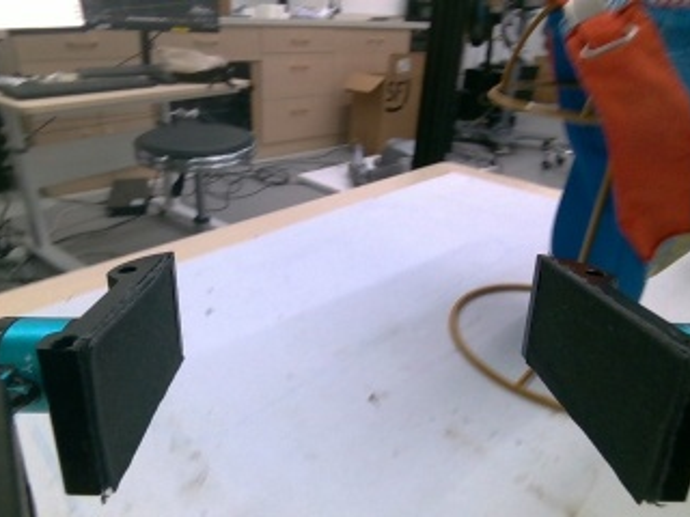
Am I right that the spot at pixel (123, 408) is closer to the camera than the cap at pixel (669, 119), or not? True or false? True.
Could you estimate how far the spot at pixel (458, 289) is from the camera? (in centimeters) 43.6
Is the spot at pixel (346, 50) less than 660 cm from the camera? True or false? True.
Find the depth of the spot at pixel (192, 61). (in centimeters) 156.7
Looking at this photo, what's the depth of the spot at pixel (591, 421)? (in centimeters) 8.6
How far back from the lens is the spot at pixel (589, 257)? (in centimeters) 32.6
